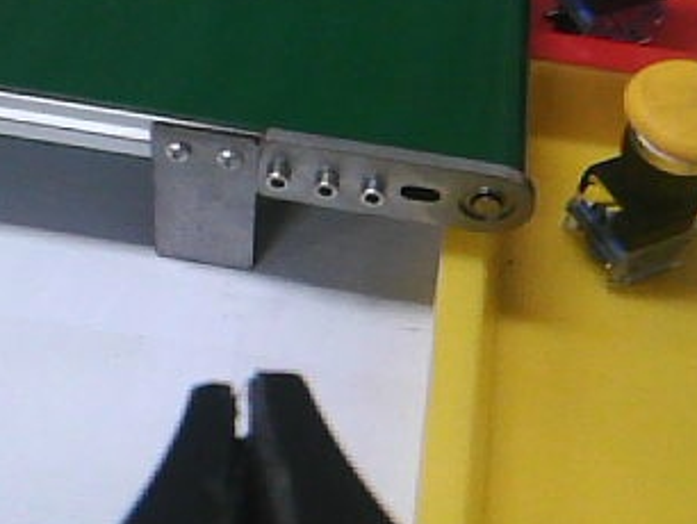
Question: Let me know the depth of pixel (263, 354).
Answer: approx. 365 millimeters

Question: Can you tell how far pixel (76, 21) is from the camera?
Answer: approx. 343 millimeters

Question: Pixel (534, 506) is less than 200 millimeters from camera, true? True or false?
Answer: false

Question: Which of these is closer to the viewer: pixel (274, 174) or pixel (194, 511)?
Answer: pixel (194, 511)

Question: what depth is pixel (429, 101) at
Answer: approx. 339 millimeters

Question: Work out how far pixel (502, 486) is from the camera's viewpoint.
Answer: approx. 349 millimeters

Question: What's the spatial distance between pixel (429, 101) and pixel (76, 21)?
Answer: approx. 113 millimeters

